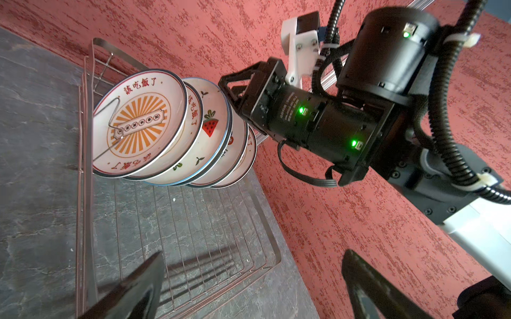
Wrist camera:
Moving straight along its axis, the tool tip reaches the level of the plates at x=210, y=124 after 25 centimetres.
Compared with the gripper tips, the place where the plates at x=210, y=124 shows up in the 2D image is higher.
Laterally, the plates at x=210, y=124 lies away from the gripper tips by 8 centimetres left.
